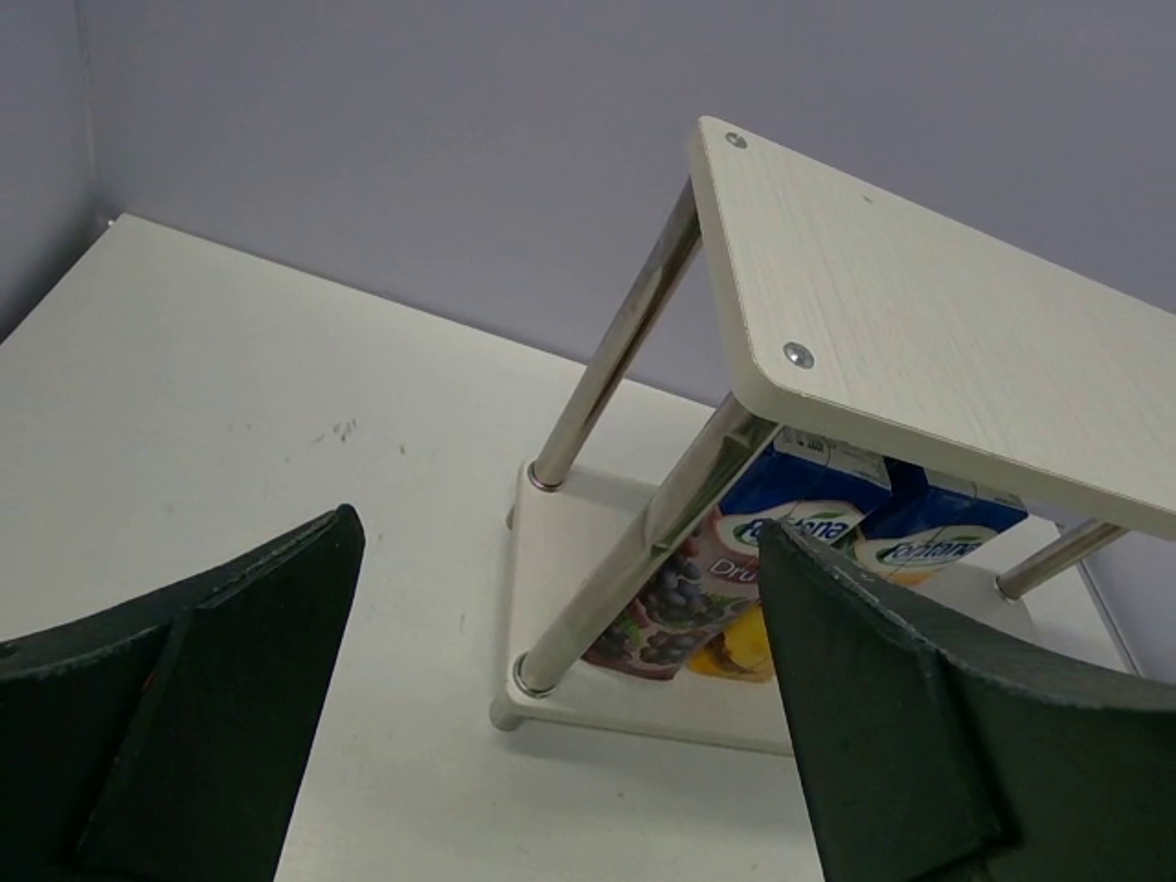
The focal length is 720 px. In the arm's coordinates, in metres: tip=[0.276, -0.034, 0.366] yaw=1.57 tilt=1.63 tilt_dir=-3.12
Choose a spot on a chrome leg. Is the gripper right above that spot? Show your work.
Chrome leg: pixel (732, 436)
Where the gripper would land: below the picture
Offset right in the picture ≈ 0.085 m
Offset up in the picture ≈ 0.101 m
Picture right, in the arm's axes = (cos(yaw), sin(yaw)) = (cos(1.57), sin(1.57)) = (0.001, 1.000)
Picture up, in the arm's axes = (-sin(yaw), cos(yaw)) = (-1.000, 0.001)
Move = offset right × picture right + offset up × picture up = 0.085 × (0.001, 1.000) + 0.101 × (-1.000, 0.001) = (-0.101, 0.085) m
New position = tip + move = (0.276, -0.034) + (-0.101, 0.085) = (0.175, 0.051) m
Length of the move = √((-0.101)² + 0.085²) = 0.132 m
Lined up (within 0.02 m)? 0.132 ≥ 0.02, so no
